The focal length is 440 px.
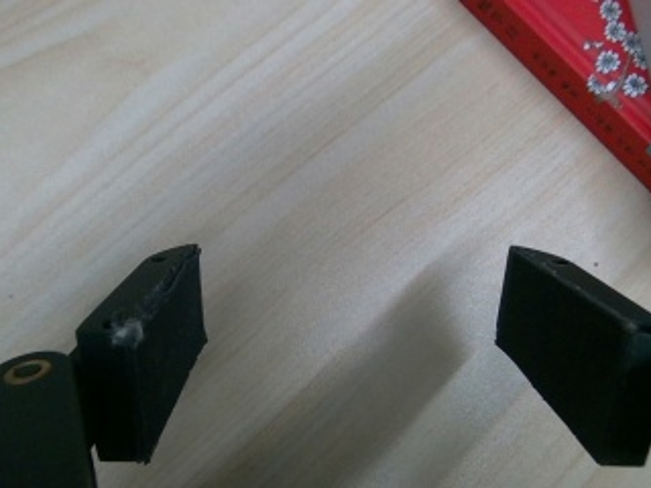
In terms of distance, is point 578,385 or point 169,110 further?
point 169,110

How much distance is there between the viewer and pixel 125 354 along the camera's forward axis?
0.206 ft

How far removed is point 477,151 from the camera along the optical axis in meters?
0.130

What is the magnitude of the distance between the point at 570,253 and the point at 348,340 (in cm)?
6.9

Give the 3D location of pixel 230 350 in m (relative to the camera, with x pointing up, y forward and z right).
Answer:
(-0.027, 0.110, -0.024)

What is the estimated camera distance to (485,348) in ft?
0.389

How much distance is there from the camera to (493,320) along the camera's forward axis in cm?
12.0

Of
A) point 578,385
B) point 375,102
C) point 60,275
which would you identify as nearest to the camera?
point 578,385

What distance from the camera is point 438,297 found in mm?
120

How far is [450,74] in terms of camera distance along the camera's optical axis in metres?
0.134

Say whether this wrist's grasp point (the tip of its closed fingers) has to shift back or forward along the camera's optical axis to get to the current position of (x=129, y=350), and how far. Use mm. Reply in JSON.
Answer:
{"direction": "back", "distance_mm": 51}

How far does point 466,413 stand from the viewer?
0.115m

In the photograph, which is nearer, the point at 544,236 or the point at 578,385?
the point at 578,385

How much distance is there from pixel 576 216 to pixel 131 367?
4.88 inches

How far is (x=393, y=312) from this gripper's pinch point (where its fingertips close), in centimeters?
1.6

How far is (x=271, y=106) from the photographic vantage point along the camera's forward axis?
0.125m

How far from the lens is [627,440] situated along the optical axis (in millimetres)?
71

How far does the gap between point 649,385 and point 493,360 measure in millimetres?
51

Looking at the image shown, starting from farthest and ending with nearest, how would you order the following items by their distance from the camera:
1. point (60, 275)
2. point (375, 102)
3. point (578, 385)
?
point (375, 102)
point (60, 275)
point (578, 385)

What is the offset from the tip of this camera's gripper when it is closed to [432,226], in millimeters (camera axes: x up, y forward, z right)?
(12, 10, 23)

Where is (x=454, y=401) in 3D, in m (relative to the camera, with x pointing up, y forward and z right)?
(-0.041, 0.115, 0.033)

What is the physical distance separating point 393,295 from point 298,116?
57 mm

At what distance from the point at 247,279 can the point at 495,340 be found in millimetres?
68

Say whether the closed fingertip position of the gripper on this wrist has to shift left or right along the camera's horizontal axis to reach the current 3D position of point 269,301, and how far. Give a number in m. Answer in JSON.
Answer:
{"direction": "left", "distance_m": 0.021}

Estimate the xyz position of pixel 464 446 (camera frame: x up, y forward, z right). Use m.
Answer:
(-0.052, 0.113, 0.035)

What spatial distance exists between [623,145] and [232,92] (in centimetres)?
11.5
